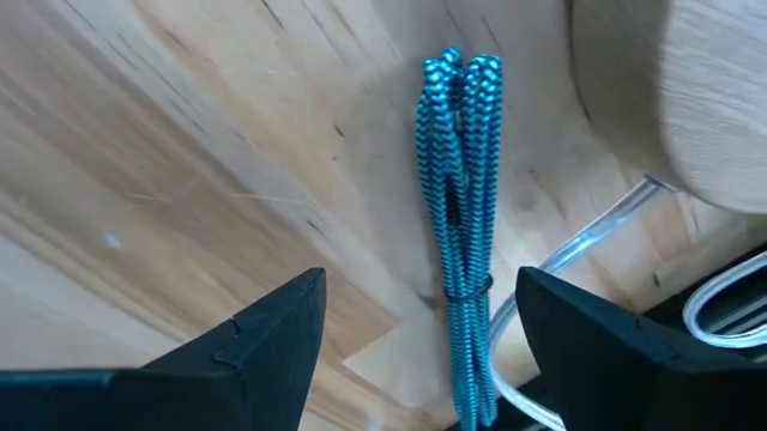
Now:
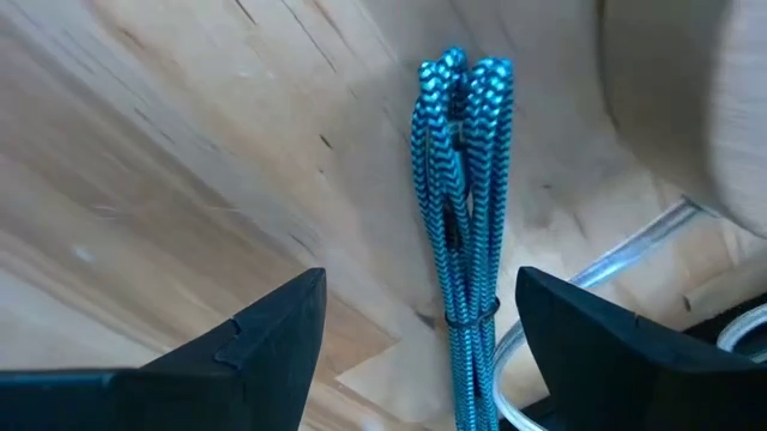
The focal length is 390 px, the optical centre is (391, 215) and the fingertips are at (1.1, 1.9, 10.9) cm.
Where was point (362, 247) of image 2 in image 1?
[368, 229]
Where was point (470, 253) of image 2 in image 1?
[468, 228]
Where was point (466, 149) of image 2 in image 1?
[464, 134]
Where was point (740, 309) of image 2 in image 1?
[700, 283]
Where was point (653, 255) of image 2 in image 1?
[622, 229]
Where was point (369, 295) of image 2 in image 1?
[374, 276]
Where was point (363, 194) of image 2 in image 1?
[371, 179]
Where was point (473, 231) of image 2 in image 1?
[471, 207]
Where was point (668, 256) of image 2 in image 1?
[635, 231]
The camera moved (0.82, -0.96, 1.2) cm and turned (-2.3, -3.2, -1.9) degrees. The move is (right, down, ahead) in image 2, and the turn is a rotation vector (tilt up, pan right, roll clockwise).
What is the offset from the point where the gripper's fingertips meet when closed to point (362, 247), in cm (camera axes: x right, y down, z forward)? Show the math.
Same point in image 1: (368, 229)
Lens distortion: small
Corrected for the turn = (368, 229) rotated by (2.3, 3.2, 1.9) degrees = (390, 213)
Shift in y = 213 - 247 = -34 px
Pixels from centre = 213 - 215 = -2 px
Depth = (focal length * move down - pixels from centre * move ahead) / shift = (390 * (-0.96) - (-2) * 1.2) / (-34) = (-374.4 - (-2.4)) / (-34) = -372 / (-34) = 10.9 cm
Right of the camera = (x - centre x) * depth / focal length = (362 - 391) * 10.9 / 390 = -0.8 cm
Down from the camera = (y - centre y) * depth / focal length = (247 - 215) * 10.9 / 390 = 0.9 cm
From the fingertips = (right, down, depth) - fingertips = (-0.8, 0.9, 10.9) - (1.1, 1.9, 10.9) = (-1.9, -1.0, 0.0) cm
Between the fingers? yes
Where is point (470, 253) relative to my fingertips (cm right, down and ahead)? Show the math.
Same point in image 1: (468, 228)
Lens distortion: small
Corrected for the turn = (468, 228) rotated by (2.3, 3.2, 1.9) degrees = (491, 215)
Shift in y = 215 - 253 = -38 px
Pixels from centre = 215 - 215 = 0 px
Depth = (focal length * move down - pixels from centre * move ahead) / shift = (390 * (-0.96) - 0 * 1.2) / (-38) = (-374.4 - 0) / (-38) = -374.4 / (-38) = 9.9 cm
Right of the camera = (x - centre x) * depth / focal length = (470 - 391) * 9.9 / 390 = 2.0 cm
Down from the camera = (y - centre y) * depth / focal length = (253 - 215) * 9.9 / 390 = 1.0 cm
From the fingertips = (right, down, depth) - fingertips = (2.0, 1.0, 9.9) - (1.1, 1.9, 10.9) = (0.9, -0.9, -1.0) cm
Between the fingers? maybe
